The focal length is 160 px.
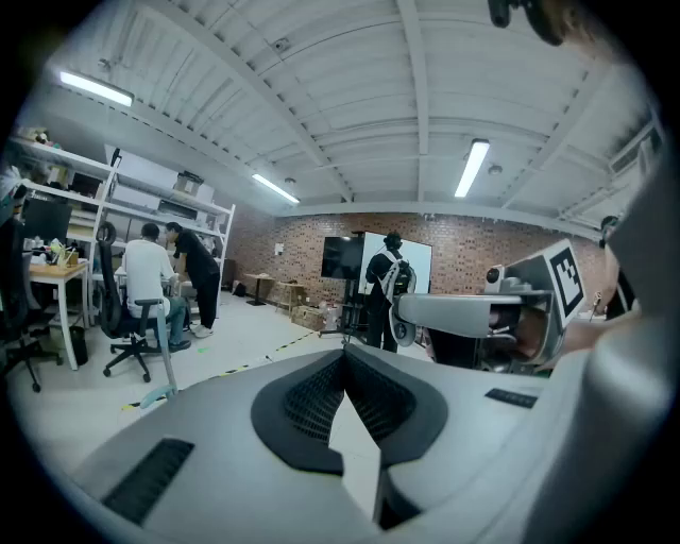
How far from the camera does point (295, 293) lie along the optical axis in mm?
3741

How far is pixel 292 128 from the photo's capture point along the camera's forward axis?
5.071ft

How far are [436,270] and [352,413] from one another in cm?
266.8

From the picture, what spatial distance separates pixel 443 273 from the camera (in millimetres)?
2706

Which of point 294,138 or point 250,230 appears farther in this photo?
point 250,230

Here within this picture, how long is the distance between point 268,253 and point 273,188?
2.150m

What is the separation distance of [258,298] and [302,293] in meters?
1.586

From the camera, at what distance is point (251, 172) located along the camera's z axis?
107.34 inches

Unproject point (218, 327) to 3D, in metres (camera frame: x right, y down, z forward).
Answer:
(-1.896, 0.897, 2.016)

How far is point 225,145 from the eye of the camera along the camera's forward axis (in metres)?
1.941

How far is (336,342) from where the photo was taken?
2380mm

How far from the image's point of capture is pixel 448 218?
2.743 metres

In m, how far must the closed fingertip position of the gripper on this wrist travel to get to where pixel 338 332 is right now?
2.803

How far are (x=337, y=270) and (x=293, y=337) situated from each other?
1.276 meters

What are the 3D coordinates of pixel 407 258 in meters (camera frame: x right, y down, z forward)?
(0.957, -0.154, 2.284)

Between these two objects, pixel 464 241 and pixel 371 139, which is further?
pixel 464 241

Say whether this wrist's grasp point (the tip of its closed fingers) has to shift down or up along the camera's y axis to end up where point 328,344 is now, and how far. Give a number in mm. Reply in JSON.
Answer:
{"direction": "down", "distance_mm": 1078}

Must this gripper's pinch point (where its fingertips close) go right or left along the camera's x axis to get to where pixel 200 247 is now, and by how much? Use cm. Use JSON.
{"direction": "left", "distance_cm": 170.9}

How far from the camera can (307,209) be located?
3.939 meters

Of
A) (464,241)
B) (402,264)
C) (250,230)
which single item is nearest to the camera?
(402,264)

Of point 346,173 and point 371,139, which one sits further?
point 346,173

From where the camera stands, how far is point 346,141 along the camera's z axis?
194.9 centimetres

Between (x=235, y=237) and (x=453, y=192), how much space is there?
21.419 ft

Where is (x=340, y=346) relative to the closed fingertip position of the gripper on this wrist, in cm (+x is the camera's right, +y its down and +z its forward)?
(-4.1, 110.6, 214.2)

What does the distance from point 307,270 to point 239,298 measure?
2.316 meters

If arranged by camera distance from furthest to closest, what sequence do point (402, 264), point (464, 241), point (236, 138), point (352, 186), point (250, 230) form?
point (250, 230) → point (352, 186) → point (464, 241) → point (236, 138) → point (402, 264)

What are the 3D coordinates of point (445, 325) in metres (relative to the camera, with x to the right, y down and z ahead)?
(0.073, 0.040, 0.100)
